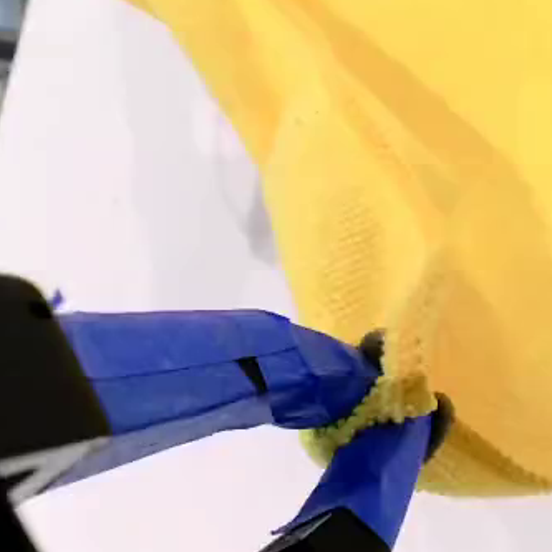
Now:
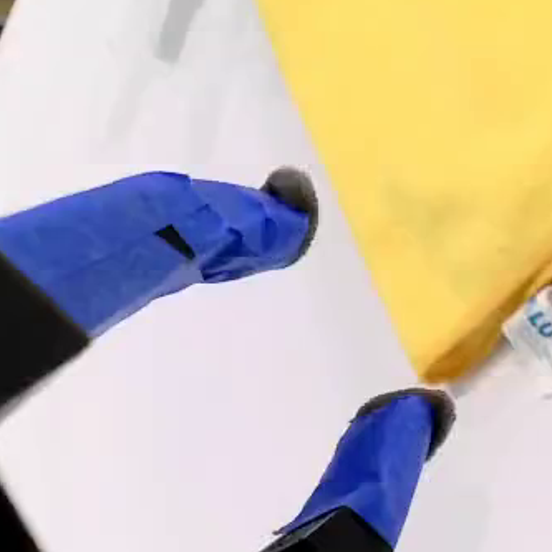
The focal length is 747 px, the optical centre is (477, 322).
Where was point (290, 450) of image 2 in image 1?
out of view
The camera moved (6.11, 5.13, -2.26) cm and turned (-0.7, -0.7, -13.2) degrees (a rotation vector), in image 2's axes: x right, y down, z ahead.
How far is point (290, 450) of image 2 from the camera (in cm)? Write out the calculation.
In image 1: out of view, so can't triangulate
Depth by eye ≈ 31.7 cm
